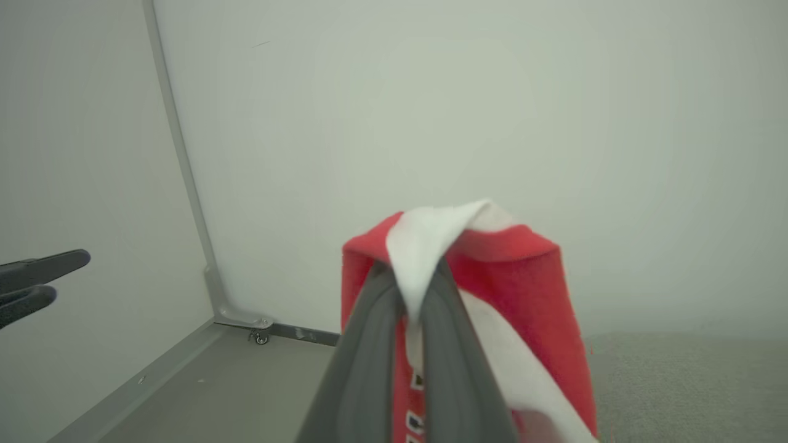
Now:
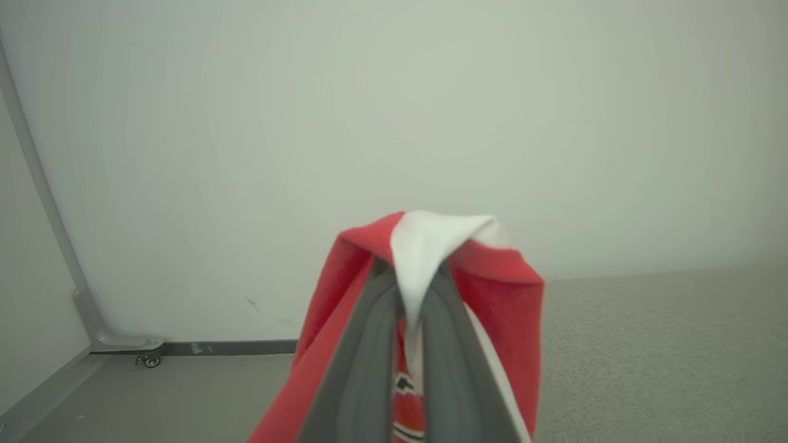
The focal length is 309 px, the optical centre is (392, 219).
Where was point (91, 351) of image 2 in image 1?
[214, 321]
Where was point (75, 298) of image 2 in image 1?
[205, 273]
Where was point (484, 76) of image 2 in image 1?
[650, 69]
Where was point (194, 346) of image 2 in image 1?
[298, 330]
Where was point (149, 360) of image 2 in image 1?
[259, 338]
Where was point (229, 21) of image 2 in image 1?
[357, 20]
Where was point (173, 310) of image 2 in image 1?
[283, 295]
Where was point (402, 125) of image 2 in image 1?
[535, 127]
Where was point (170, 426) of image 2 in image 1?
[273, 406]
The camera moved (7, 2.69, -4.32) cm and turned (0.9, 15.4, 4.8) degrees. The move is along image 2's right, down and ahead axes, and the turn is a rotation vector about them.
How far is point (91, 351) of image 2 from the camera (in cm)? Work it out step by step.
In image 1: (214, 321)
Lens distortion: too large to triangulate
Depth by eye ~ 84.7 cm
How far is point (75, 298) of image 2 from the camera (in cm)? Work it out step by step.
In image 1: (205, 273)
Lens distortion: too large to triangulate
Depth by eye ~ 81.9 cm
